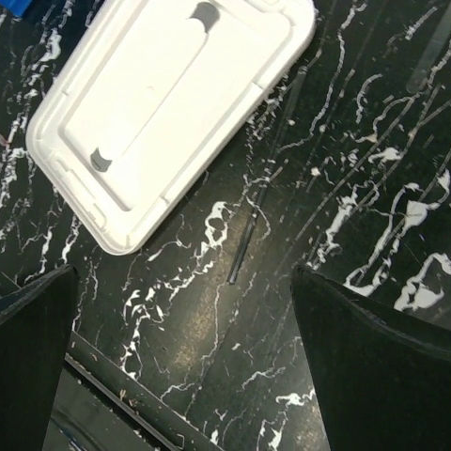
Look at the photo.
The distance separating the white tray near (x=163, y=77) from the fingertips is 28.5 centimeters.
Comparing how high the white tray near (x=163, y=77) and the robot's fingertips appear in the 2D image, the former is higher.
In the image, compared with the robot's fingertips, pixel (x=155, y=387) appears lower.
